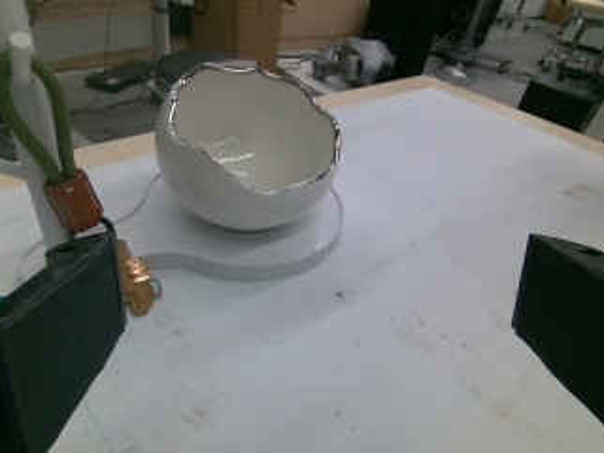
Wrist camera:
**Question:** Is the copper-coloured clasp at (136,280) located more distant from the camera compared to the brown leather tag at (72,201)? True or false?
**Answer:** true

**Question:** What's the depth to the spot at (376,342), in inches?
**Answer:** It's 10.6 in away.

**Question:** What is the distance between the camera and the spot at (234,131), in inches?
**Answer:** It's roughly 13.4 in from the lens.

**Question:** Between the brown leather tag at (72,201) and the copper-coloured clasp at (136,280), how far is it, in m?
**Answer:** I'd say 0.067 m.

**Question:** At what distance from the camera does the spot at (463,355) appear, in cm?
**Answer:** Looks like 27.2 cm.

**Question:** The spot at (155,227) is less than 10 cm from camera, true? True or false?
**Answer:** false

